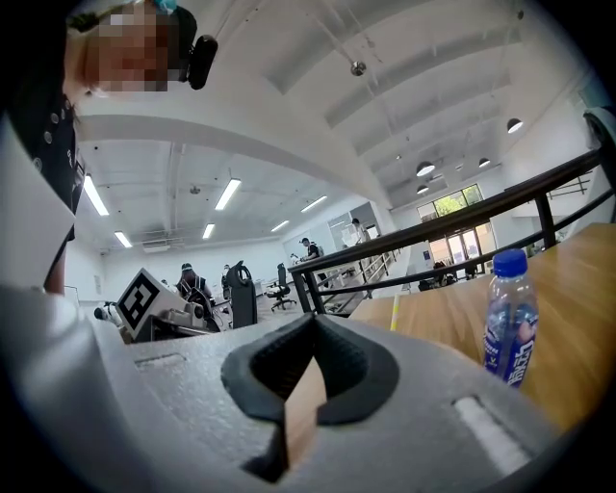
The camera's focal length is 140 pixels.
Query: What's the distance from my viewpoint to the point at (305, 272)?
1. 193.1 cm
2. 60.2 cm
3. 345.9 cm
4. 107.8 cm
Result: 4
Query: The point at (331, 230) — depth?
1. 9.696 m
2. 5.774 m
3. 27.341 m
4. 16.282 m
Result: 2
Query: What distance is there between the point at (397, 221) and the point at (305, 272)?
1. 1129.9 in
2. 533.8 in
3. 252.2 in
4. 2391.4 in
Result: 3
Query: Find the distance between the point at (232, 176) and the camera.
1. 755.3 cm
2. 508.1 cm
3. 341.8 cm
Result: 3
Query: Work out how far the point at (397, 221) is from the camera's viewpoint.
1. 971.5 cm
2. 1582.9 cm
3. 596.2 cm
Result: 3
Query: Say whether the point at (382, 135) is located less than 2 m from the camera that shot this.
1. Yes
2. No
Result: 2
